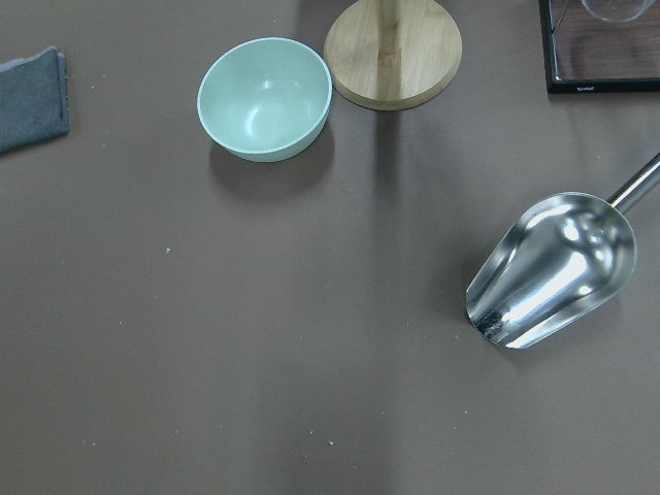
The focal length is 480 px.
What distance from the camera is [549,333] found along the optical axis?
1.284 ft

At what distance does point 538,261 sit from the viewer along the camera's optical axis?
1.351 feet

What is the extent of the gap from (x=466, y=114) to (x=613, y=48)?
161mm

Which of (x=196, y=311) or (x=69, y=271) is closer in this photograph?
(x=196, y=311)

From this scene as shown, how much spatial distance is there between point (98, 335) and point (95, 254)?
3.40 inches

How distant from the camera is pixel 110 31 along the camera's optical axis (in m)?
0.591

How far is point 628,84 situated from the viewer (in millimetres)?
467

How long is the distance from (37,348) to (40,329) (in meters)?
0.018

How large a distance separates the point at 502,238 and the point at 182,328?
317 millimetres

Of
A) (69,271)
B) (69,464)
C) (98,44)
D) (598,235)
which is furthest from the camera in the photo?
(98,44)

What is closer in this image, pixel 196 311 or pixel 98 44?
pixel 196 311

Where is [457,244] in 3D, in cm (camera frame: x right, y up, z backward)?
(11.9, 0.1, -45.1)

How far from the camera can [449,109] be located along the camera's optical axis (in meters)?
0.497

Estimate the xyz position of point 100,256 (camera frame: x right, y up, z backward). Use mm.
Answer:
(-240, -11, -496)

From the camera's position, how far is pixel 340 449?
40.9cm

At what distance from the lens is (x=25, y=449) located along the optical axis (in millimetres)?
444

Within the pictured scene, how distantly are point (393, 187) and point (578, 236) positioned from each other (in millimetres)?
173

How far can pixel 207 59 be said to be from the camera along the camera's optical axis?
558mm

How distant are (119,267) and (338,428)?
0.273 meters

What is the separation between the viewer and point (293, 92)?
513 millimetres

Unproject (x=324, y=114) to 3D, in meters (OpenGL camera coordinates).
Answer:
(-0.007, 0.124, -0.452)

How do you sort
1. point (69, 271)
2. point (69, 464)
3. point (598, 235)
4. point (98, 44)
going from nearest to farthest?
point (598, 235), point (69, 464), point (69, 271), point (98, 44)

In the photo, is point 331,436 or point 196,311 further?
point 196,311
